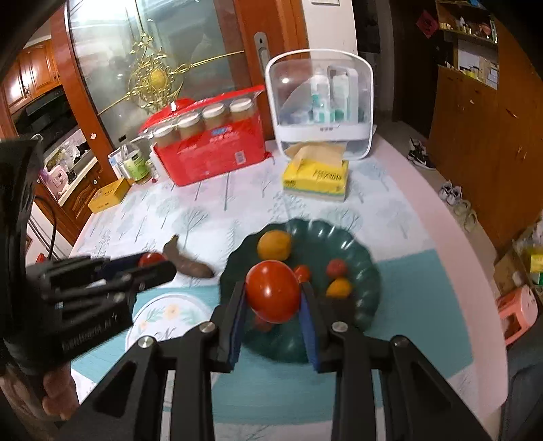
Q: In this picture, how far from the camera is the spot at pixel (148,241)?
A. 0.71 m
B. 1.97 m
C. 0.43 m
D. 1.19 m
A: C
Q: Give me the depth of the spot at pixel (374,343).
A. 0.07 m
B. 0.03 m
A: A
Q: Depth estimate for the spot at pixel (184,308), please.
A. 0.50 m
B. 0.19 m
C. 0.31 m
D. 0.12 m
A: C
